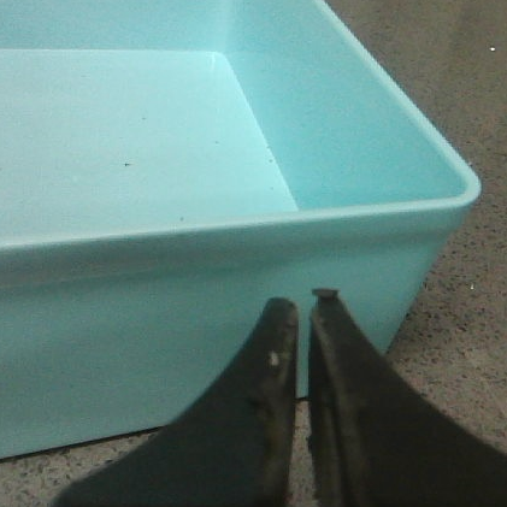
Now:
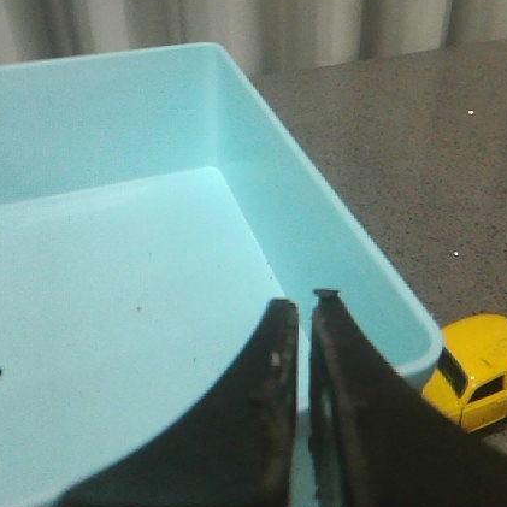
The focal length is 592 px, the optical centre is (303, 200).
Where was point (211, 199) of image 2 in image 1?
[215, 82]
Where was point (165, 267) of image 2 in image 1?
[160, 136]
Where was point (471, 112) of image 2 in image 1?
[492, 49]
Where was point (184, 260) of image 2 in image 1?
[181, 133]
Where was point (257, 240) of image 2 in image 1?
[260, 125]
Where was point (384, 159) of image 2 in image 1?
[399, 76]
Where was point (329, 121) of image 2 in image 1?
hidden
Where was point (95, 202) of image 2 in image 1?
[91, 65]
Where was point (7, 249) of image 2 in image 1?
out of view
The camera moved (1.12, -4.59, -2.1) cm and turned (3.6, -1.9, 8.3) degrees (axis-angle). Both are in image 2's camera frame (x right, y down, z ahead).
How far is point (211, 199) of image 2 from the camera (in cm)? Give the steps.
In image 1: (215, 82)
Lens distortion: small
Without the rotation = (215, 82) rotated by (-3.6, 1.9, -8.3) degrees = (222, 133)
Parallax in y = 133 - 199 = -66 px
Pixels from centre = 133 - 200 = -67 px
Depth = (focal length · move down - pixels from centre · move ahead) / parallax = (592 · (-4.59) - (-67) · (-2.1)) / (-66) = (-2717.28 - 140.7) / (-66) = -2857.98 / (-66) = 43.3 cm
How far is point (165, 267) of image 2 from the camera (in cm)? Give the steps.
In image 1: (160, 136)
Lens distortion: small
Without the rotation = (160, 136) rotated by (-3.6, 1.9, -8.3) degrees = (176, 193)
Parallax in y = 193 - 267 = -74 px
Pixels from centre = 193 - 200 = -7 px
Depth = (focal length · move down - pixels from centre · move ahead) / parallax = (592 · (-4.59) - (-7) · (-2.1)) / (-74) = (-2717.28 - 14.7) / (-74) = -2731.98 / (-74) = 36.9 cm
